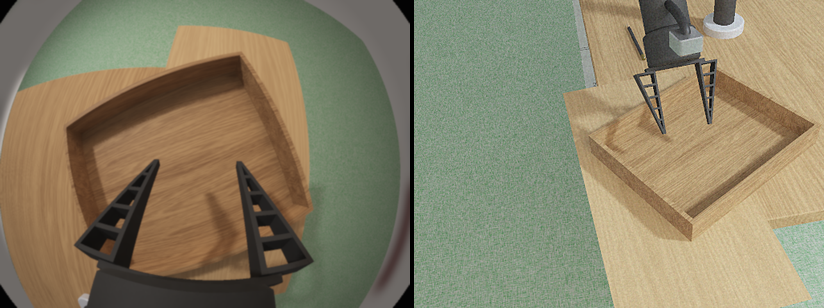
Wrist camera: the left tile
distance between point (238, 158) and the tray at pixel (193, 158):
6 centimeters
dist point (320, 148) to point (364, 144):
106 centimeters
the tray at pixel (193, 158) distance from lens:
20 centimeters
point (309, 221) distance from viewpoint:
110 centimeters
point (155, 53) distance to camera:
129 centimeters
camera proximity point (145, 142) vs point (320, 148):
point (145, 142)
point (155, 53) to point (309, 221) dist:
228 centimeters
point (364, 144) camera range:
124 centimeters
